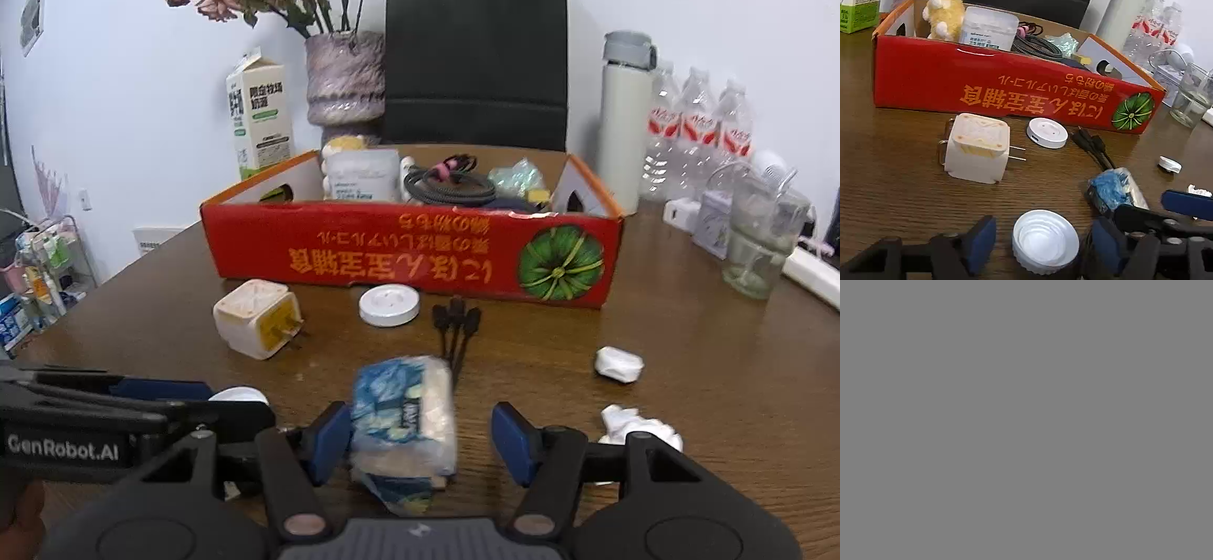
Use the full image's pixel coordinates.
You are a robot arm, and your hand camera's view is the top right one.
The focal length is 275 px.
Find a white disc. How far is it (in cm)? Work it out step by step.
Location: (1047, 132)
Edges: (1027, 126), (1066, 140)
Size in pixels = √((1066 - 1027)² + (140 - 126)²) = 41 px
True size ≈ 4.0 cm
Distance from the camera = focal length · true size / size in pixels = 275 · 4.0 / 41 = 26.8 cm
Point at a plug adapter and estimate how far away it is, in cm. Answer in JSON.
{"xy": [975, 148], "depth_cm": 17.7}
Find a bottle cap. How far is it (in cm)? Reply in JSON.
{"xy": [1046, 246], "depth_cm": 15.6}
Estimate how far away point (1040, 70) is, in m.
0.243
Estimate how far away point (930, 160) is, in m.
0.195
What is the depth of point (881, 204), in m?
0.151
